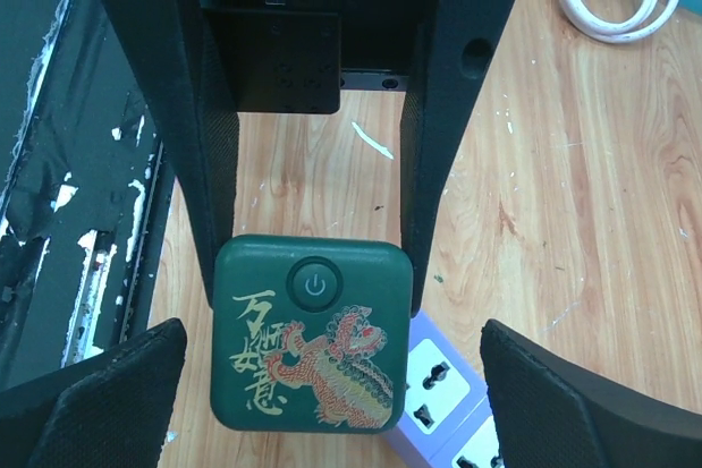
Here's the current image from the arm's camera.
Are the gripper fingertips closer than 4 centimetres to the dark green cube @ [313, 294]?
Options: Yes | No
Yes
